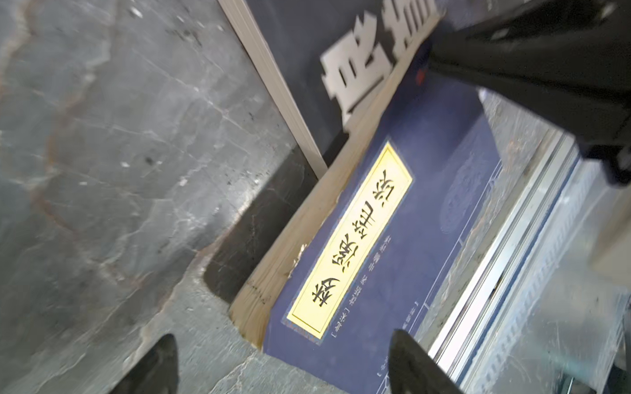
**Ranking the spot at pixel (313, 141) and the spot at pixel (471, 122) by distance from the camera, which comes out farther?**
The spot at pixel (471, 122).

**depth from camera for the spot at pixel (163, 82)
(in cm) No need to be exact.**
Approx. 11 cm.

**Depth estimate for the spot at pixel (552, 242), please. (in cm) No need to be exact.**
Approx. 37 cm.

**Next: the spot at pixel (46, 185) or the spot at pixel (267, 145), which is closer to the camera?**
The spot at pixel (46, 185).

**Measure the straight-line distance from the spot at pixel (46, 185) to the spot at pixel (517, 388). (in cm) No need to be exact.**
Approx. 47 cm.

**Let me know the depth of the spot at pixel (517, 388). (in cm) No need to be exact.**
Approx. 37 cm.

